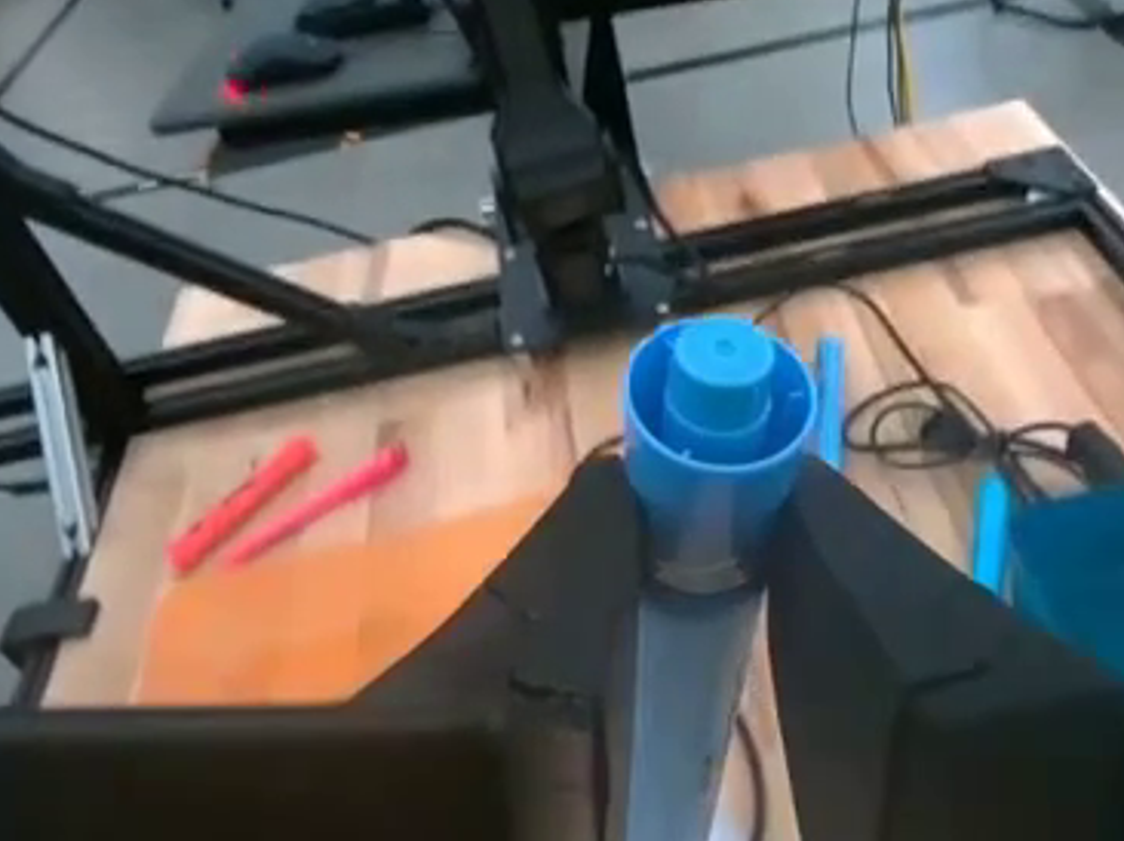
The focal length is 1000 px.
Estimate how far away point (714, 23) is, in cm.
304.5
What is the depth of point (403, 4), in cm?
107.1
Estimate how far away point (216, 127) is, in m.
1.02
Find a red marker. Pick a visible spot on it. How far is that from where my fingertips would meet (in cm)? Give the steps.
Where the fingertips would meet: pixel (691, 504), depth ≈ 10.9 cm
Red marker: pixel (231, 511), depth ≈ 66.0 cm
Ahead = object depth − fingertip depth = 66.0 − 10.9 = 55.1 cm
Right of the fingertips ≈ -25.2 cm
Down from the fingertips ≈ 9.9 cm
Total distance = √(ahead² + right² + down²) = √(55.1² + (-25.2)² + 9.9²) = 61.4 cm
